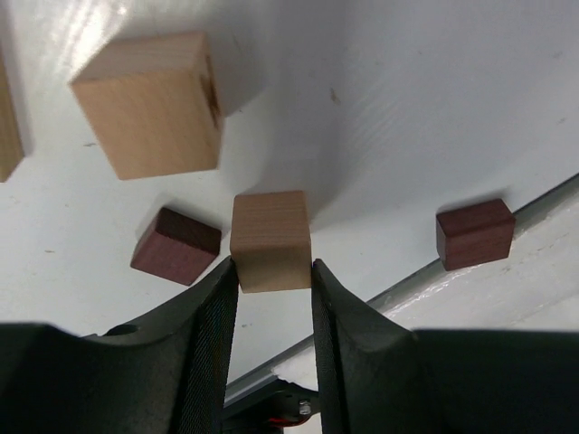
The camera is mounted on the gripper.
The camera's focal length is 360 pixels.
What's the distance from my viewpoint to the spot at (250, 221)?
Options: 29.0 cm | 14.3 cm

14.3 cm

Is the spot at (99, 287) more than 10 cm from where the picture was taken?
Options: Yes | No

Yes

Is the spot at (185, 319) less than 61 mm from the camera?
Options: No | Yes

No

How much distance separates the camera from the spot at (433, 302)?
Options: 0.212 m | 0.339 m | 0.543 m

0.212 m

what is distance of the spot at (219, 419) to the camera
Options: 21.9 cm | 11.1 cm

11.1 cm

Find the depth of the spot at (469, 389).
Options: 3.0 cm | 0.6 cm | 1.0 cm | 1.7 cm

3.0 cm

